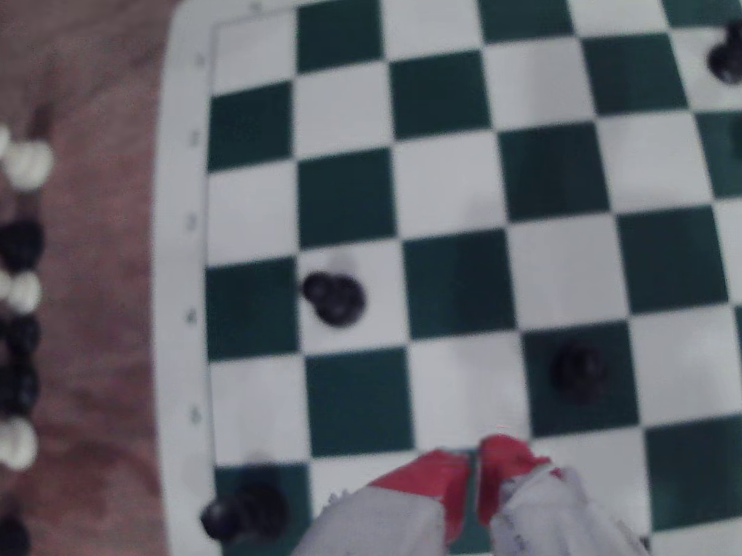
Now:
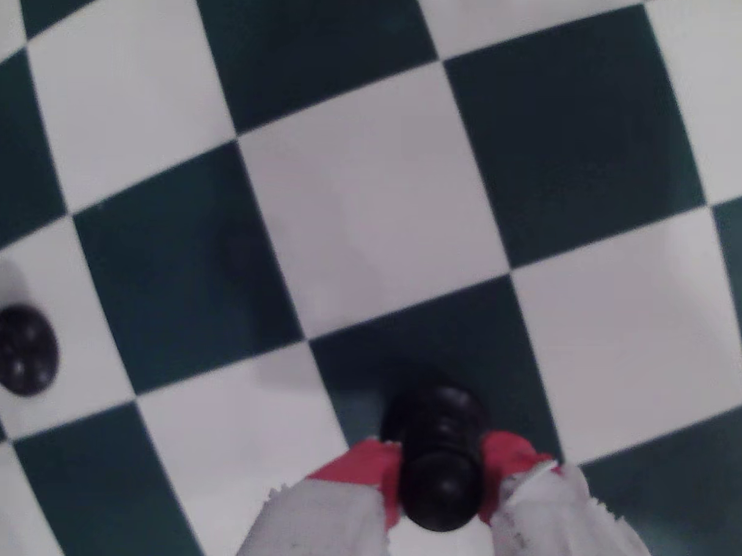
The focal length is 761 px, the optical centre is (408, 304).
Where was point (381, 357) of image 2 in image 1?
[555, 345]
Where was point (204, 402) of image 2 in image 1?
[450, 352]
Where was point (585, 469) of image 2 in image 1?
[649, 430]
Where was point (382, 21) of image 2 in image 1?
[589, 180]
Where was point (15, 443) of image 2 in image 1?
[307, 356]
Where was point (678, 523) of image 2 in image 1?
[696, 477]
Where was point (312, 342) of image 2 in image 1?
[521, 332]
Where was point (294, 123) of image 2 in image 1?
[537, 219]
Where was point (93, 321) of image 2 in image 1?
[395, 295]
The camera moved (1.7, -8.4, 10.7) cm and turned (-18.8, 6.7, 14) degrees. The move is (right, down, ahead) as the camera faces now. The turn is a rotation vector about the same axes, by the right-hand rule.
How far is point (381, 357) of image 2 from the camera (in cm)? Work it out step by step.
Match in image 1: (555, 345)
Lens distortion: small
With the camera's turn undone = (555, 345) rotated by (18.8, -6.7, -14) degrees = (443, 66)
Disparity in y = 66 - 357 = -291 px
Pixels from centre = 66 - 304 = -238 px
Depth = (focal length · move down - pixels from centre · move ahead) / disparity = (761 · (-8.4) - (-238) · 10.7) / (-291) = (-6392.4 - (-2546.6)) / (-291) = -3845.8 / (-291) = 13.2 cm
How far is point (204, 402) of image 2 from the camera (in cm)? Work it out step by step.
Match in image 1: (450, 352)
Lens distortion: too large to triangulate
Depth by eye ≈ 13.7 cm
